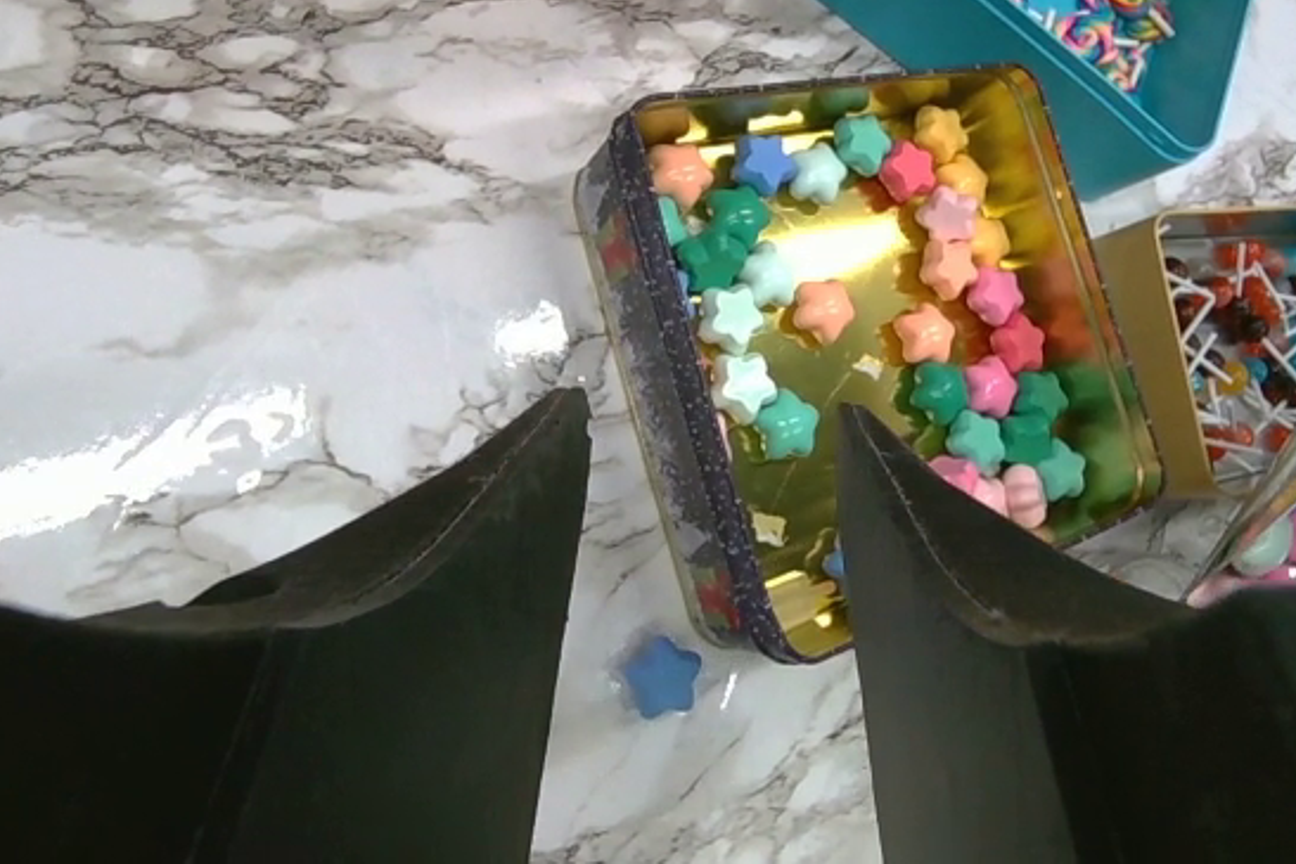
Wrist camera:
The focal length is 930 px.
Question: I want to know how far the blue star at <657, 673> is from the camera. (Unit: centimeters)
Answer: The blue star at <657, 673> sits 28.0cm from the camera.

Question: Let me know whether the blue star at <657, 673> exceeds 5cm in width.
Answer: no

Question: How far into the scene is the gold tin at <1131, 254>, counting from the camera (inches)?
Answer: The camera sees the gold tin at <1131, 254> at a depth of 14.9in.

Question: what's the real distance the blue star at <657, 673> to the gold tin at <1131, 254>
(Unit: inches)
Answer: The blue star at <657, 673> and the gold tin at <1131, 254> sit about 9.8in from each other.

